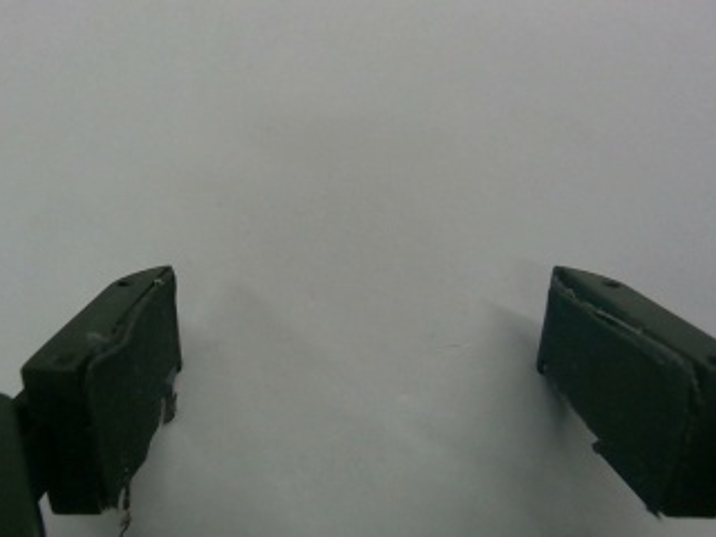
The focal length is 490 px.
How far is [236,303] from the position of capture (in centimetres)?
10.7

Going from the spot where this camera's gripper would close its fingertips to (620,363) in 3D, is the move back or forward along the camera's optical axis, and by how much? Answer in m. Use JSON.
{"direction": "back", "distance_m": 0.040}

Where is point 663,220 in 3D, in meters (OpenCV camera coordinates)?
(0.076, -0.012, 0.127)

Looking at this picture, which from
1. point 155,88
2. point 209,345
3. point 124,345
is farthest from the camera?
point 155,88

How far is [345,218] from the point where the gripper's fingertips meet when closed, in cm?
2.2

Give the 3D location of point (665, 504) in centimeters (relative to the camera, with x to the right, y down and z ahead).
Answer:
(4.0, 3.1, 6.6)

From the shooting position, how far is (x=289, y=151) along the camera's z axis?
0.425 ft

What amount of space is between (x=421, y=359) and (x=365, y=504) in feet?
0.10

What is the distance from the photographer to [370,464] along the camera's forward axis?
9.4 cm

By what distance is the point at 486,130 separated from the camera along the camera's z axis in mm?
137

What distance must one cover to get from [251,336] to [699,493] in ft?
0.26

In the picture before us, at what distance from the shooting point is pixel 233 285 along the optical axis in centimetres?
10.9

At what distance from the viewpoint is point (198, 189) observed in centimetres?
12.2

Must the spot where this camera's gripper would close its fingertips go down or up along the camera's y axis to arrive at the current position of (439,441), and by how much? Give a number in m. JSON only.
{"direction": "down", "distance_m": 0.026}

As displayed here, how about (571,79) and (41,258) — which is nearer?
(41,258)

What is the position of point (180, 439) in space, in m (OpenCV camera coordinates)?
(-0.035, 0.034, 0.092)

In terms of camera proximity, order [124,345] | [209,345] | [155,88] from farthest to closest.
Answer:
[155,88]
[209,345]
[124,345]

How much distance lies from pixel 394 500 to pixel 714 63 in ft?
0.53

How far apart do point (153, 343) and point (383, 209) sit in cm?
6.6

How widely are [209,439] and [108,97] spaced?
10.4 centimetres

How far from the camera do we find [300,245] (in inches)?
4.55

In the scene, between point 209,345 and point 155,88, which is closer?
point 209,345

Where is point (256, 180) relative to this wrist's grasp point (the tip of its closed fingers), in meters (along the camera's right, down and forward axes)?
(-0.026, -0.031, 0.011)

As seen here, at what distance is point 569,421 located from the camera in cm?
10.1

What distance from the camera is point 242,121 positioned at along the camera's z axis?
0.435 feet

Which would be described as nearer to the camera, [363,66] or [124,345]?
[124,345]

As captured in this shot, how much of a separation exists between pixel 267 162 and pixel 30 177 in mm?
63
